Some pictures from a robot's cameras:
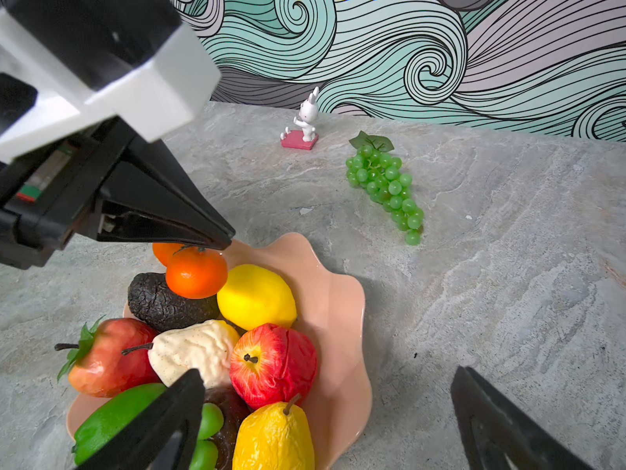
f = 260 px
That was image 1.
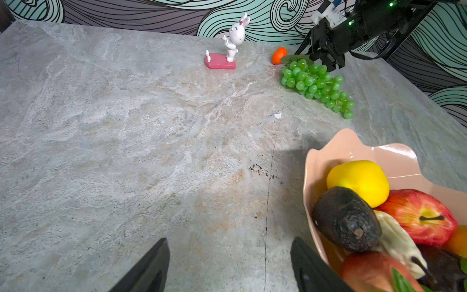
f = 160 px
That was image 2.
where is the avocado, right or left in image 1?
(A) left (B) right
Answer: A
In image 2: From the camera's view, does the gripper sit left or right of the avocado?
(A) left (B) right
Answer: A
